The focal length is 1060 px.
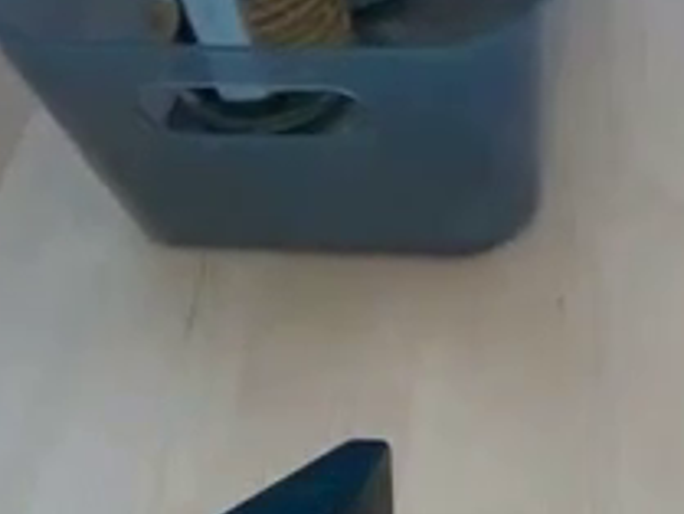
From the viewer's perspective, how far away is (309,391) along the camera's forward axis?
27.6 centimetres

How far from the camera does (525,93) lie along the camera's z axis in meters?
0.250

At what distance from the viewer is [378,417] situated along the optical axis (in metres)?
0.267

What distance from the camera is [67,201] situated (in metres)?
0.337

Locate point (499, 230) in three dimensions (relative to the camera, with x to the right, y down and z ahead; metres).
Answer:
(0.043, -0.007, 0.288)

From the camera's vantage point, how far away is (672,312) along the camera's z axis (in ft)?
0.882

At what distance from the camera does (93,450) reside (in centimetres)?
27.8

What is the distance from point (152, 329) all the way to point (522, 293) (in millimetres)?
100

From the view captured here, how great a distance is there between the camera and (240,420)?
275mm

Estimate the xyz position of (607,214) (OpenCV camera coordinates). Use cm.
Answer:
(7.5, -1.2, 29.4)

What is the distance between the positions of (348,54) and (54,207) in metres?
0.136

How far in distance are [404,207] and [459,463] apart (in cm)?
6.8

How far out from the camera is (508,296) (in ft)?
0.927

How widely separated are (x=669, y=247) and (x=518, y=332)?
49 millimetres

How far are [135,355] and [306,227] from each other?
0.185ft

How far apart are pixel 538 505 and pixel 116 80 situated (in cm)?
13.9

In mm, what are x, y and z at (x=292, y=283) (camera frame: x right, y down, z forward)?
(-12, 8, 300)

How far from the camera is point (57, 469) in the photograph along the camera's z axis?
276 millimetres
